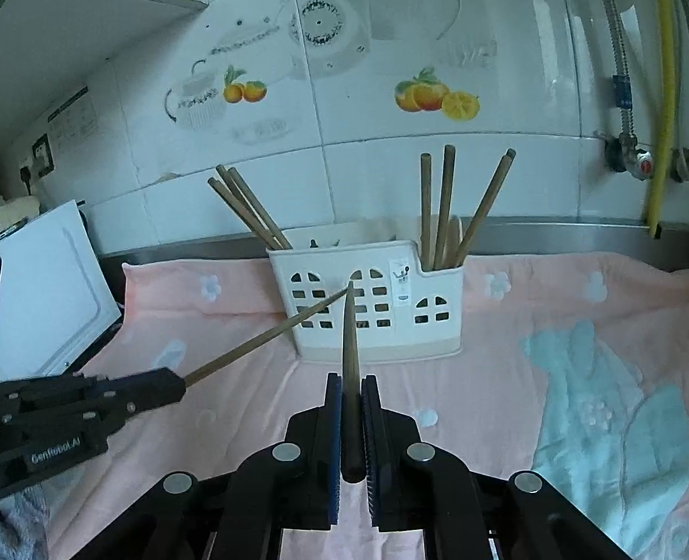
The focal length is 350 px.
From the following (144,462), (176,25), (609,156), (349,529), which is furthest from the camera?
(176,25)

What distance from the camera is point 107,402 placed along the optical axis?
138 mm

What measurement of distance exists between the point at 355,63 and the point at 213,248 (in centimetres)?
33.5

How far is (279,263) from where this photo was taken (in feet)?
1.128

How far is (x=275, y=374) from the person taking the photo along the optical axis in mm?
387

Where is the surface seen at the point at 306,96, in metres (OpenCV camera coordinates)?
(-0.048, -0.230, 0.395)

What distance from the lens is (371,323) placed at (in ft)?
1.181

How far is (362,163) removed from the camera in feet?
1.392

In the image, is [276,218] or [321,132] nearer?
[321,132]

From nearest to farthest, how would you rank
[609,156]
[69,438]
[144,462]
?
1. [69,438]
2. [144,462]
3. [609,156]

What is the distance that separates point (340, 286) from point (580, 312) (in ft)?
1.050

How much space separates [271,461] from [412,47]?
42.3 cm

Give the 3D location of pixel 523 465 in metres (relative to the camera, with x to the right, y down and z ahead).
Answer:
(0.148, 0.151, 0.230)

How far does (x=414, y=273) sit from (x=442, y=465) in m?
0.266

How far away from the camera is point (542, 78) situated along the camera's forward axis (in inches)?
12.41

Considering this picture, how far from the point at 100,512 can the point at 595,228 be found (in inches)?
25.36

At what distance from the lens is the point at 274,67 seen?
382mm

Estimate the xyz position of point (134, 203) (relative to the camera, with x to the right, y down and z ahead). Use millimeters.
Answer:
(-372, -140, 530)

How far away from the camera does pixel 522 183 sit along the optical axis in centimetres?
38.6

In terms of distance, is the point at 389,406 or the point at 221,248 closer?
the point at 389,406

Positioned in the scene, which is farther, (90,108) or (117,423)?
(90,108)

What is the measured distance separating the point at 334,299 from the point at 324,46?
1.003 ft

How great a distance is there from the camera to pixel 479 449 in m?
0.258
